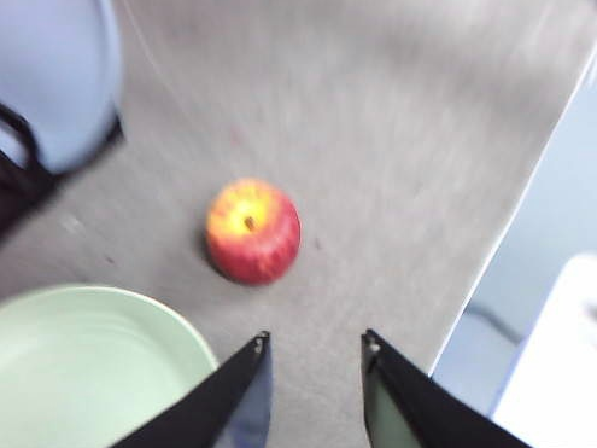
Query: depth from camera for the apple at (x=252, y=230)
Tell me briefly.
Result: I'd say 0.383 m.
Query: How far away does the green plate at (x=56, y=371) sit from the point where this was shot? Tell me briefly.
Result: I'd estimate 0.375 m.
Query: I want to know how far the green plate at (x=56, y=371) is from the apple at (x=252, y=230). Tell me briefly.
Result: They're about 0.163 m apart.
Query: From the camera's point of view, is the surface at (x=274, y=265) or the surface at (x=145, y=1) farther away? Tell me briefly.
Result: I'd go with the surface at (x=145, y=1).
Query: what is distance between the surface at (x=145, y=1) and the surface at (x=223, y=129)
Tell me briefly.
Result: Roughly 0.185 m.
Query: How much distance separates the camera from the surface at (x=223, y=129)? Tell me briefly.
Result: I'd say 0.507 m.
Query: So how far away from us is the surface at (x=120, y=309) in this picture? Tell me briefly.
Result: Somewhere near 0.388 m.
